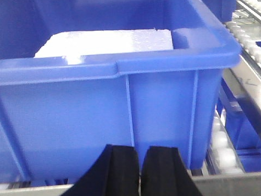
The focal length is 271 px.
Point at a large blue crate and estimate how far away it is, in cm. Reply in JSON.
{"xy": [102, 89], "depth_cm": 26.4}
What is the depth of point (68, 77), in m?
0.23
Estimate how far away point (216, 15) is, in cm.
70.2
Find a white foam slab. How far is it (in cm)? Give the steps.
Location: (106, 43)
Opposite edges: (44, 45), (170, 38)
Size in pixels = √((170 − 44)² + (45 − 38)²) = 126 px
True size ≈ 24.1 cm
Depth = focal length × true size / size in pixels = 271 × 24.1 / 126 = 51.8 cm
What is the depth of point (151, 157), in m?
0.11
